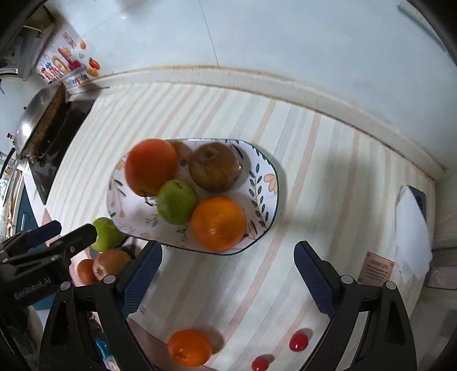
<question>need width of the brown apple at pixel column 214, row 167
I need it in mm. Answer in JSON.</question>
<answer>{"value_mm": 58}</answer>
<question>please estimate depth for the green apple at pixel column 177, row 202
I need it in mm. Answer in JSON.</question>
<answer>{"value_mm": 198}</answer>
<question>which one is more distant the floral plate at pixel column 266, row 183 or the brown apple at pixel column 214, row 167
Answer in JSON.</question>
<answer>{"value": "floral plate"}</answer>
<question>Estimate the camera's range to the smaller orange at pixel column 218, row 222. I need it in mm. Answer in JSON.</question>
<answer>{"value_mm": 181}</answer>
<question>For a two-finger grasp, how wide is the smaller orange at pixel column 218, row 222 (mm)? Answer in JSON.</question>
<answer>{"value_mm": 62}</answer>
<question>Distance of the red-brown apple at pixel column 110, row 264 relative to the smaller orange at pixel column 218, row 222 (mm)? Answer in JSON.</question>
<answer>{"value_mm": 171}</answer>
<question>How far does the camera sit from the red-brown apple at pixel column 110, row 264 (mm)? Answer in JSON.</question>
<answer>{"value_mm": 194}</answer>
